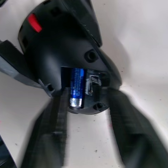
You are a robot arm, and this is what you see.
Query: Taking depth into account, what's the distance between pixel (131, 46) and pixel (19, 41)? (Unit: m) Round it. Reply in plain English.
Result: The real-world distance between pixel (131, 46) and pixel (19, 41) is approximately 0.10m.
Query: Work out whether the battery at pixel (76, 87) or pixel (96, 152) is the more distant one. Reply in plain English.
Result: Looking at the battery at pixel (76, 87) and pixel (96, 152), the one further back is pixel (96, 152).
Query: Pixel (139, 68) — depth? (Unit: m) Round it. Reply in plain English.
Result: Along the camera's viewing axis, pixel (139, 68) is 0.12m out.
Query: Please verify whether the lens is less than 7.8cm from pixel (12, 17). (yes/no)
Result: No
